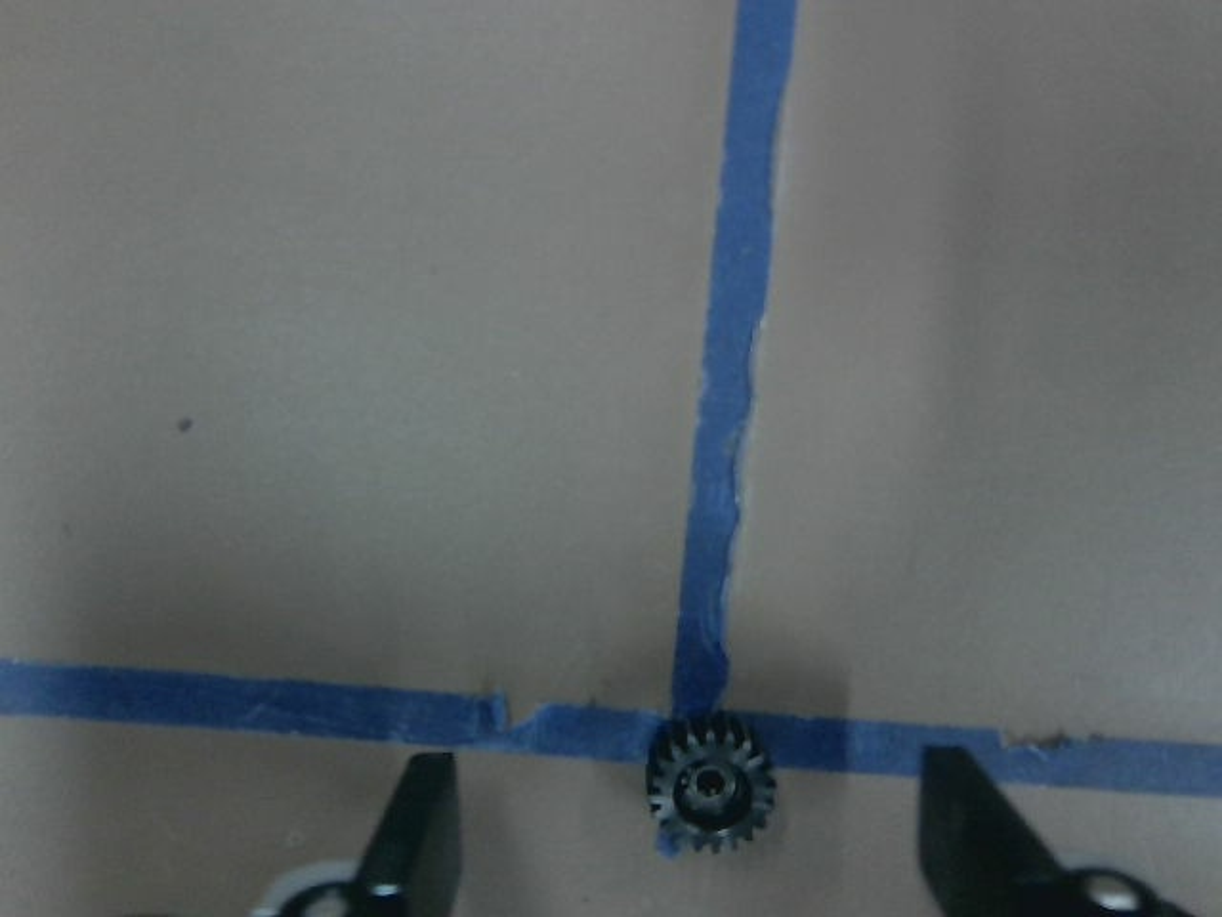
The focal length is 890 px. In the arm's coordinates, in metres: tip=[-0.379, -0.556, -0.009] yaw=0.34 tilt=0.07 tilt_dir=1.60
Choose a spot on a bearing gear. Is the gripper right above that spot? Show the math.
Bearing gear: pixel (711, 784)
Spot straight below the gripper: (684, 779)
Error right in the picture ≈ 0.005 m
Error up in the picture ≈ 0.001 m
Picture right, in the arm's axes = (cos(yaw), sin(yaw)) = (cos(0.34), sin(0.34)) = (0.943, 0.333)
Picture up, in the arm's axes = (-sin(yaw), cos(yaw)) = (-0.333, 0.943)
Move = error right · picture right + error up · picture up = 0.005 · (0.943, 0.333) + 0.001 · (-0.333, 0.943) = (0.004, 0.003) m
Target = tip + move = (-0.379, -0.556) + (0.004, 0.003) = (-0.375, -0.553) m
Length of the move = √(0.004² + 0.003²) = 0.005 m
Lined up (within 0.02 m)? 0.005 < 0.02, so yes
